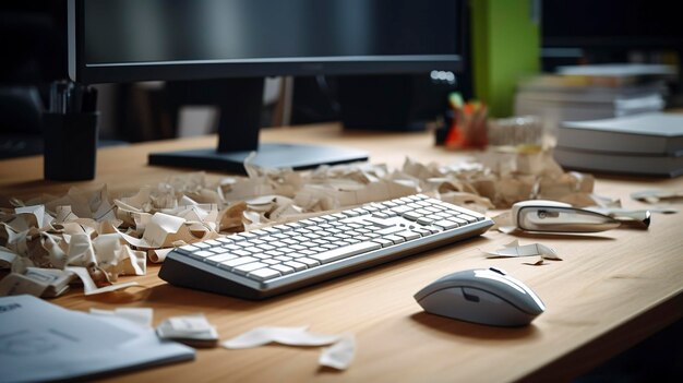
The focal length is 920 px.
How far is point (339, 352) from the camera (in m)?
0.59
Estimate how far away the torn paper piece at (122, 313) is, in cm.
66.0
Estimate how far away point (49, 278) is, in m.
0.74
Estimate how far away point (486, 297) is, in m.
0.67
